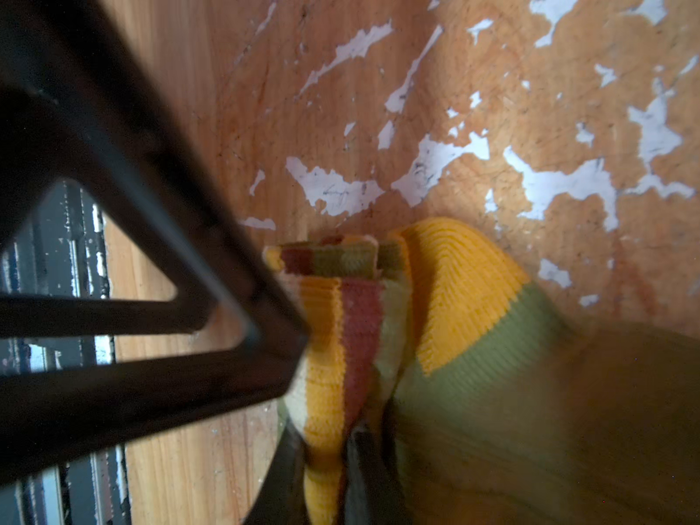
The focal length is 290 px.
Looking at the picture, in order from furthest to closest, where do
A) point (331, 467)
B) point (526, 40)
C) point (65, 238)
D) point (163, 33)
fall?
point (65, 238) > point (163, 33) > point (526, 40) > point (331, 467)

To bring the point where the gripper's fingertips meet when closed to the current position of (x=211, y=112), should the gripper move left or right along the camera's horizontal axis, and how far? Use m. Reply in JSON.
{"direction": "left", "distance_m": 0.048}

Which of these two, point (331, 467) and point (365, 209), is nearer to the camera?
point (331, 467)

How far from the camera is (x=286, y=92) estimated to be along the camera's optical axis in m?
0.110

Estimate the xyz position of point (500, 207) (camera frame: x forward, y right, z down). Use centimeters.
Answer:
(10.0, 4.8, -1.7)

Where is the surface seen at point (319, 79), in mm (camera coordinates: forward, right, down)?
(107, -12, -63)

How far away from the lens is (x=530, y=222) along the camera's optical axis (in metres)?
0.099

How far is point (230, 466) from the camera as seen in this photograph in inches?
4.96

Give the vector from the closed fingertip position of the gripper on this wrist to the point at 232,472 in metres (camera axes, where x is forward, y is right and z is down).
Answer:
(0.031, -0.042, 0.037)

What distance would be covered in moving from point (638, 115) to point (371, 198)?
0.080 meters

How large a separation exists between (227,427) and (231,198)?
0.300ft

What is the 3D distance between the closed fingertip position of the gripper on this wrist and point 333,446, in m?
0.022

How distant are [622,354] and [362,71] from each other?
0.117 m

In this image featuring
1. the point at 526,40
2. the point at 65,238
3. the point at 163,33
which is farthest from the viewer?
the point at 65,238

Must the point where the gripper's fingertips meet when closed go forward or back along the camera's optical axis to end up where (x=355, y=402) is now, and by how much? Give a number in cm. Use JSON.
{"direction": "back", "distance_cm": 1.8}

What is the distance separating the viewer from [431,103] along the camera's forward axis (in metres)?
0.101

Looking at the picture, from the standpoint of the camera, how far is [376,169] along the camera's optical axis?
0.106 meters

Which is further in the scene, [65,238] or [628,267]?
[65,238]

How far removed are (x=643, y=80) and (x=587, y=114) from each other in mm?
15

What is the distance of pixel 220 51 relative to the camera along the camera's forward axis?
4.46 inches

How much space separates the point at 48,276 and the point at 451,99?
8.13 inches

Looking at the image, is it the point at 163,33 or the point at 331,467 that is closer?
the point at 331,467

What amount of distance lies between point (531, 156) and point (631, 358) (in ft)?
0.204

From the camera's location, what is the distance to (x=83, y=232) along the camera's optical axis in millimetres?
137

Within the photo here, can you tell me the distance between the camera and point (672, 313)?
94 mm

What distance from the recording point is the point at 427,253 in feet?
0.325

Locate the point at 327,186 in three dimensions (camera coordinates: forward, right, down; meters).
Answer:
(0.109, -0.009, -0.027)
